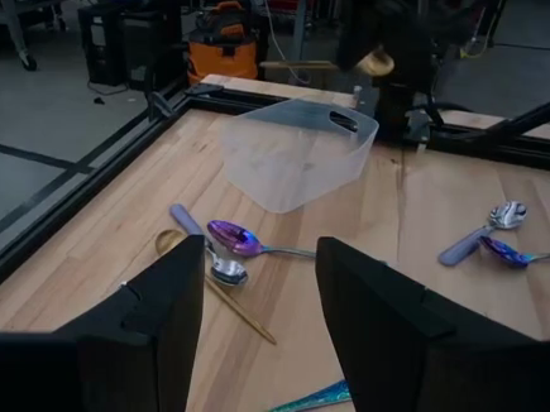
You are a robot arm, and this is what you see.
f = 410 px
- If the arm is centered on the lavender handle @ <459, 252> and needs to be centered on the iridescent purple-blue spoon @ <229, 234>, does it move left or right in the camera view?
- Left.
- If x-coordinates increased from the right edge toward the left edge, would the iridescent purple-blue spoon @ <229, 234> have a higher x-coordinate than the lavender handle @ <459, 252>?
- Yes.
